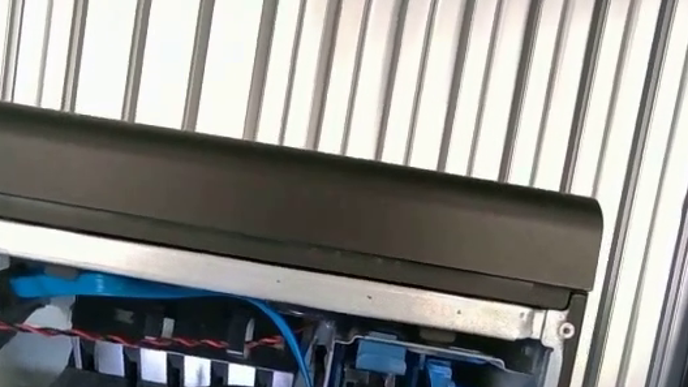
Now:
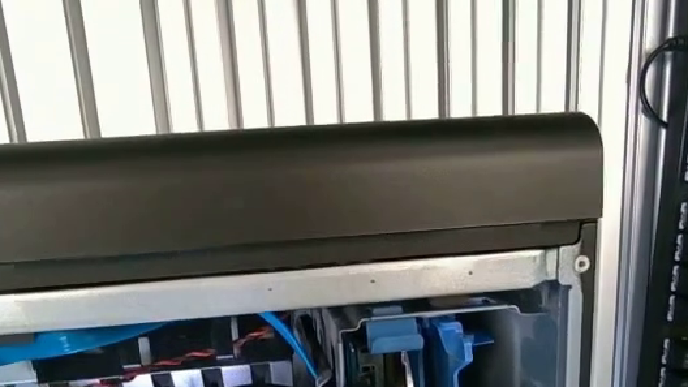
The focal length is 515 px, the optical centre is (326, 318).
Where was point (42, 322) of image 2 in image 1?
[87, 260]
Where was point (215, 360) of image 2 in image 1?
[225, 353]
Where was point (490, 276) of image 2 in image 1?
[477, 320]
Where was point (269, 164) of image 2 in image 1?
[304, 177]
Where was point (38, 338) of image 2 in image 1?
[80, 276]
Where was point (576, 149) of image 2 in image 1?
[579, 227]
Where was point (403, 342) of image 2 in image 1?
[388, 363]
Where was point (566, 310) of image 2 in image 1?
[544, 371]
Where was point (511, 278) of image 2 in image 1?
[496, 326]
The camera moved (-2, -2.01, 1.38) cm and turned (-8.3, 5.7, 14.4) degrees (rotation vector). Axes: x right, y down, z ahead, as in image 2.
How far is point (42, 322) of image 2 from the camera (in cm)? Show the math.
Match in image 1: (87, 260)
Lens distortion: small
Without the rotation = (87, 260) rotated by (8.3, -5.7, -14.4) degrees = (-1, 252)
Parallax in y = 252 − 322 = -70 px
Pixels from centre = 252 − 318 = -66 px
Depth = (focal length × move down − pixels from centre × move ahead) ÷ parallax = (515 × (-2.01) − (-66) × 1.38) ÷ (-70) = (-1035.15 − (-91.08)) ÷ (-70) = -944.07 ÷ (-70) = 13.5 cm
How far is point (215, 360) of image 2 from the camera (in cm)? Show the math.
Match in image 1: (225, 353)
Lens distortion: small
Without the rotation = (225, 353) rotated by (8.3, -5.7, -14.4) degrees = (174, 310)
Parallax in y = 310 − 360 = -50 px
Pixels from centre = 310 − 318 = -8 px
Depth = (focal length × move down − pixels from centre × move ahead) ÷ parallax = (515 × (-2.01) − (-8) × 1.38) ÷ (-50) = (-1035.15 − (-11.04)) ÷ (-50) = -1024.11 ÷ (-50) = 20.5 cm
